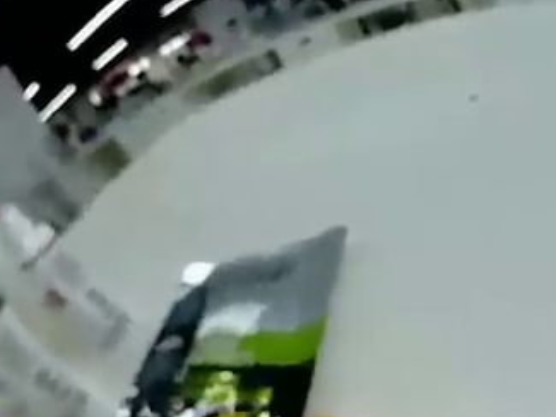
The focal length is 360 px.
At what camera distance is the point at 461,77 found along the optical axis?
0.33 meters

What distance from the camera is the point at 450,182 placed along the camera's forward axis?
197mm

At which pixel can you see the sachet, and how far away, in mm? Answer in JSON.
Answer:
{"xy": [236, 322], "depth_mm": 177}

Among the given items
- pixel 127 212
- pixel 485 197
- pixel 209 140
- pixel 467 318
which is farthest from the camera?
pixel 209 140

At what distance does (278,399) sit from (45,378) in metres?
0.14

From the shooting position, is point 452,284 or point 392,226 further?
point 392,226

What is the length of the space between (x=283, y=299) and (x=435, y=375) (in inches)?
3.32

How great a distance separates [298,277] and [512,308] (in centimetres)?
10.5

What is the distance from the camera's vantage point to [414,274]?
0.506 feet

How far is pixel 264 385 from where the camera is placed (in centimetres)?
13.5

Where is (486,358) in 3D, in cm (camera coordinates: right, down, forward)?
(7.4, 5.0, 10.5)

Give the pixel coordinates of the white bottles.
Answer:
(23,270)

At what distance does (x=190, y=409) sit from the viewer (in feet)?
0.47

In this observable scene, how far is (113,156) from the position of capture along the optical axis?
3.12 m

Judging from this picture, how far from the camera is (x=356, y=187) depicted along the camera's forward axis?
0.24m

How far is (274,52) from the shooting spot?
2193 millimetres

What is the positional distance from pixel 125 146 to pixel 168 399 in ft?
9.81

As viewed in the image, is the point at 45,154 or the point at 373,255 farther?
the point at 45,154

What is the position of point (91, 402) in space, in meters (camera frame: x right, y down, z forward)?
(-0.119, 0.117, 0.182)
